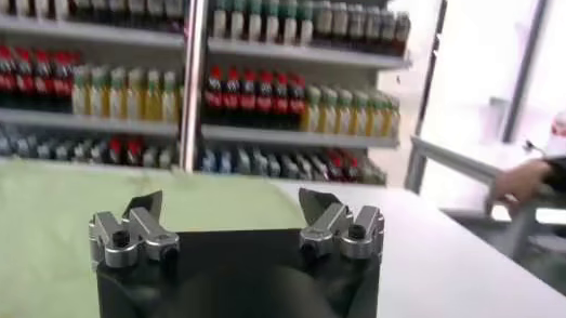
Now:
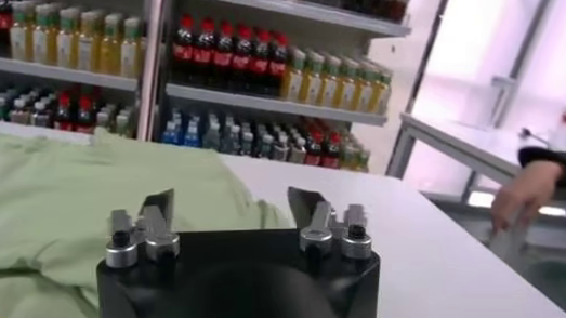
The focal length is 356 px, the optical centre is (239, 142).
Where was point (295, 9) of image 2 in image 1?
[308, 54]
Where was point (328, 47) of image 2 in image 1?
[340, 83]
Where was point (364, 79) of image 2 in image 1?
[374, 108]
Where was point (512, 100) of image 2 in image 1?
[519, 118]
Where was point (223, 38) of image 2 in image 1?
[247, 84]
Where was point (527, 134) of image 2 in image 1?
[530, 146]
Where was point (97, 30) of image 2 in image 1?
[142, 86]
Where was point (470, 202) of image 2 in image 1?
[492, 218]
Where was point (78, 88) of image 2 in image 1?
[126, 135]
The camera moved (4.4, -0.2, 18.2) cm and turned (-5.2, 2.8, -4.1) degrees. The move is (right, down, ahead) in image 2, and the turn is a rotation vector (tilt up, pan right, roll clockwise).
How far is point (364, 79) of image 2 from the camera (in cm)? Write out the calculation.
Same point in image 1: (374, 108)
Lens distortion: small
Corrected for the turn = (374, 108) rotated by (5.2, -2.8, 4.1) degrees = (359, 85)
Shift in y = 85 − 79 = 6 px, too small to triangulate
Depth by eye ≈ 135.8 cm
